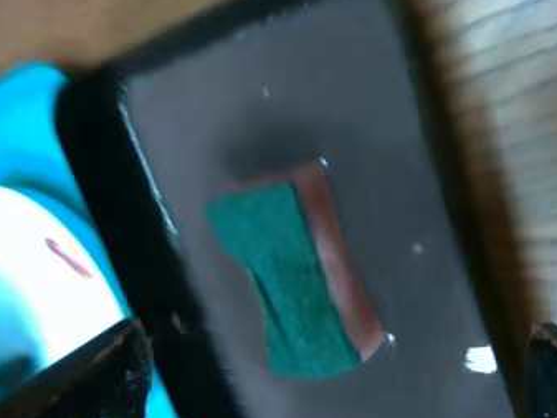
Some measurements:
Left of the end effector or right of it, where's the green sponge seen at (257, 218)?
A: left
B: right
A

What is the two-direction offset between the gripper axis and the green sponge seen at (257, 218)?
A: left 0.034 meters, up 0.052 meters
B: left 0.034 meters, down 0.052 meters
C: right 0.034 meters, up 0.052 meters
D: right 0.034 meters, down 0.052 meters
B

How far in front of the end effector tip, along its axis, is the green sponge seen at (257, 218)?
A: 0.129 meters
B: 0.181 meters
A

